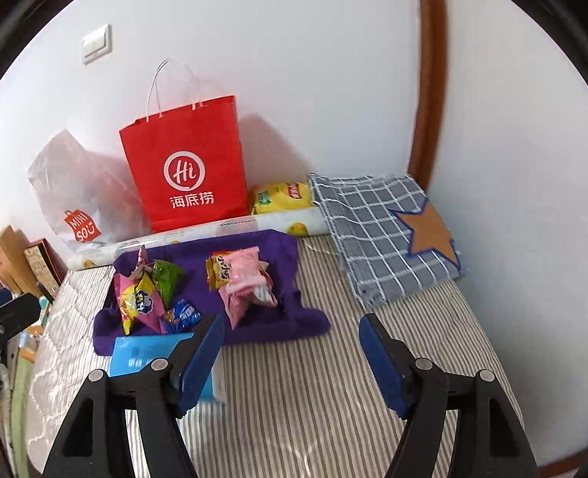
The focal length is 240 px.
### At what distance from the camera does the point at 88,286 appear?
378 millimetres

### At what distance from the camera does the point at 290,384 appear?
264 millimetres

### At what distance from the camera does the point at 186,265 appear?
420 millimetres

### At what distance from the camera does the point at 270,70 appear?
417 millimetres

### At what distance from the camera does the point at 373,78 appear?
452 millimetres

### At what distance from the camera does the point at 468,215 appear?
448 millimetres

